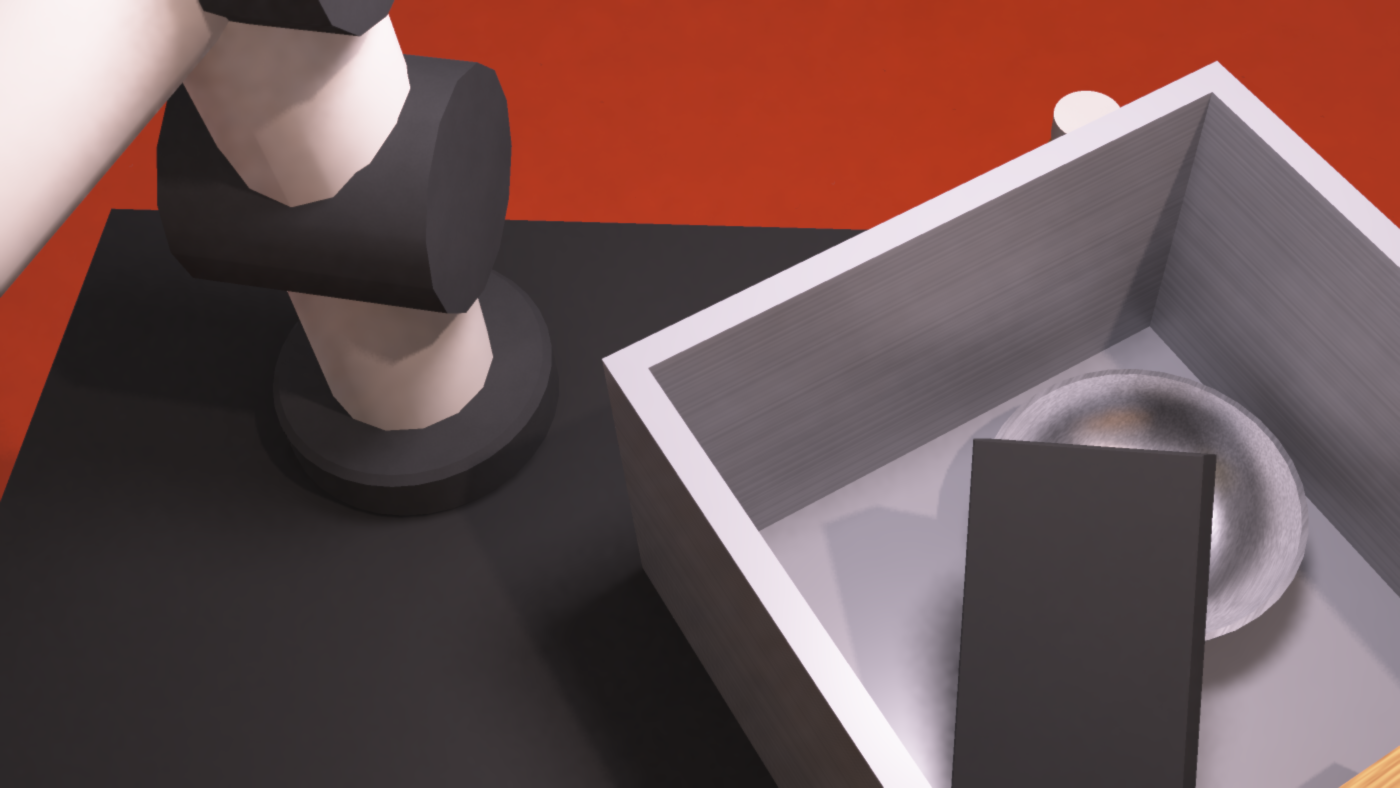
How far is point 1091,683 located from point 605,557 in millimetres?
250

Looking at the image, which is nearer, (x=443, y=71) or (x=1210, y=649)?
(x=443, y=71)

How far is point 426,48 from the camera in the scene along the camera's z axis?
191.9cm

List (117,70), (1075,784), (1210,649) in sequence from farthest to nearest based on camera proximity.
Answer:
(1210,649)
(1075,784)
(117,70)

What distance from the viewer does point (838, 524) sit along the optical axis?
2.582 ft

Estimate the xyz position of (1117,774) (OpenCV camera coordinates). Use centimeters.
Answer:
(16.0, 14.6, 63.3)

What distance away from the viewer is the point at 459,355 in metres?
0.774

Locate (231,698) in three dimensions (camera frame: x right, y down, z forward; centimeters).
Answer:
(-21.5, 14.0, 75.9)

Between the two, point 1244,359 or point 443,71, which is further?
point 1244,359

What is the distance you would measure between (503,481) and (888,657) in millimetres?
207

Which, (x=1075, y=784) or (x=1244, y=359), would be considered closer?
(x=1075, y=784)

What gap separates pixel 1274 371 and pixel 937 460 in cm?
16.1

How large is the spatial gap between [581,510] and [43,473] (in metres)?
0.277

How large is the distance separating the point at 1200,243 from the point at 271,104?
42.1cm

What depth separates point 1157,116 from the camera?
2.287ft

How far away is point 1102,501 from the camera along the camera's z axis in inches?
25.12

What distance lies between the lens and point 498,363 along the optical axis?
0.814 meters

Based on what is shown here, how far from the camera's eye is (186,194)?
2.182 feet

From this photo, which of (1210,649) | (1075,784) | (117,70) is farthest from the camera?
(1210,649)

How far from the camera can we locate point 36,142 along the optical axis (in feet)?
1.752

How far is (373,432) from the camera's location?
31.32 inches

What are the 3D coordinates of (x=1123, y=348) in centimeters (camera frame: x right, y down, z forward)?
(21.4, -2.3, 83.4)

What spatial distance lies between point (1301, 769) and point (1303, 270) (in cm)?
21.3
